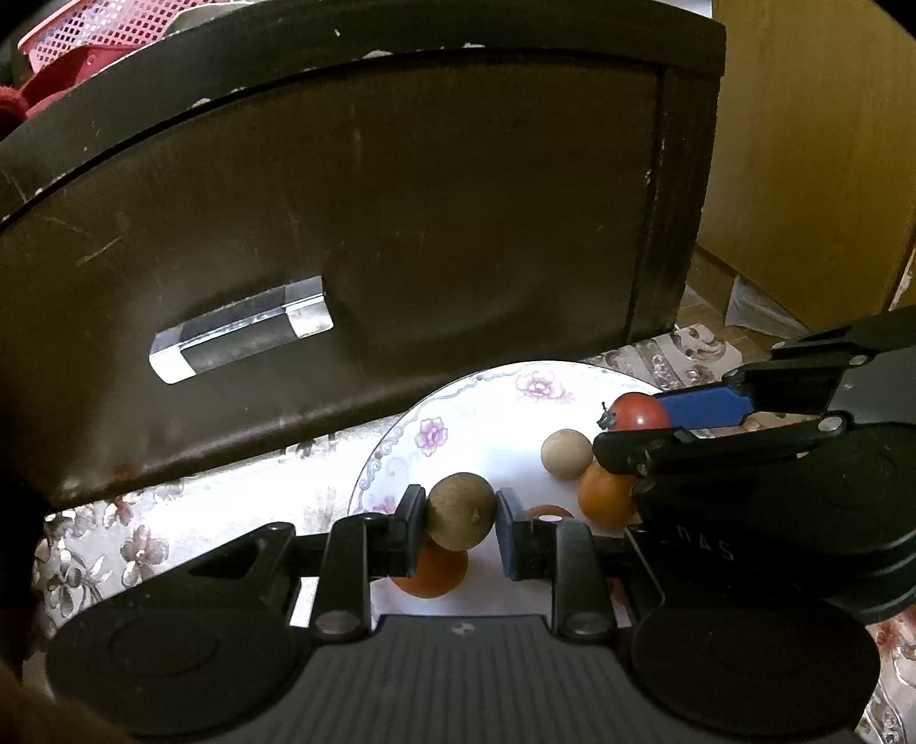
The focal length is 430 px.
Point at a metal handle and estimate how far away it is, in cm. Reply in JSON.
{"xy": [278, 316], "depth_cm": 16.7}
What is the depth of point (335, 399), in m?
0.234
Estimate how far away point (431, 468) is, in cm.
21.2
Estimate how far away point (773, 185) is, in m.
0.492
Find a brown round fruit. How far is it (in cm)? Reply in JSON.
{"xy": [462, 499], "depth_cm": 13.5}
